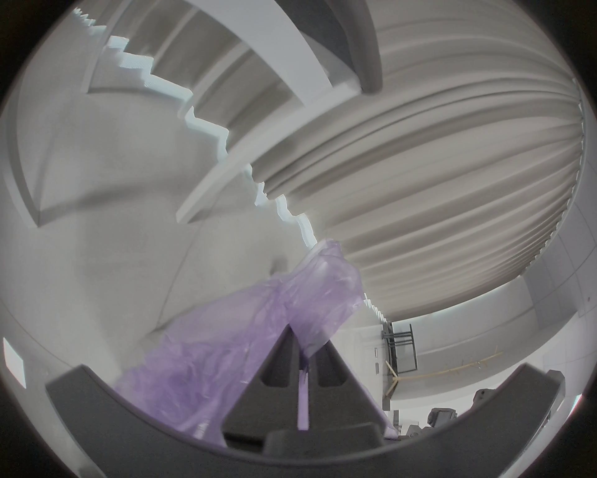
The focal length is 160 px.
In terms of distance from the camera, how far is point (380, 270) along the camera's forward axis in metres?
1.093

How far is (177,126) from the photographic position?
35.9 cm

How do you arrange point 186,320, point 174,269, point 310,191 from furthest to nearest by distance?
1. point 310,191
2. point 174,269
3. point 186,320

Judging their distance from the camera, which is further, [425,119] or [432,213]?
[432,213]

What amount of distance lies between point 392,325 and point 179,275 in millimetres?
3136

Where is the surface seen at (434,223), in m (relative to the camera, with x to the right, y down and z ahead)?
(0.718, -0.083, 0.682)

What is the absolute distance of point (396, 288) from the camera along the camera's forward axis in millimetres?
1278

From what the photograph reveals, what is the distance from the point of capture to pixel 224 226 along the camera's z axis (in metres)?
0.438

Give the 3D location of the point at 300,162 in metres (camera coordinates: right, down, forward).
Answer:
(0.008, -0.260, 0.513)

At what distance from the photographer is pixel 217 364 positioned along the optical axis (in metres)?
0.194

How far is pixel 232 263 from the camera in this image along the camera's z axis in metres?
0.422

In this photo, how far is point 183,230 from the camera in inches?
12.87

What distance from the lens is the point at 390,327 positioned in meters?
2.276

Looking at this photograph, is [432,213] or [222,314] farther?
[432,213]

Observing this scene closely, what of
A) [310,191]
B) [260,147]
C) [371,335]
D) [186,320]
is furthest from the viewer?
[371,335]

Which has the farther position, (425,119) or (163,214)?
(425,119)

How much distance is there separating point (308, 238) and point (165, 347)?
75.9 centimetres

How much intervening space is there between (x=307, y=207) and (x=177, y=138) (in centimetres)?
55.2

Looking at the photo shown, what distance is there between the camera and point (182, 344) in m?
0.188

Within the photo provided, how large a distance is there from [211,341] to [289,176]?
0.518m

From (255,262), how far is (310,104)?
0.438 metres

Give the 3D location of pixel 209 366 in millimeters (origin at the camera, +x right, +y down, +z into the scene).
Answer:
(-136, 195, 188)

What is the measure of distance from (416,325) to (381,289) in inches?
70.50
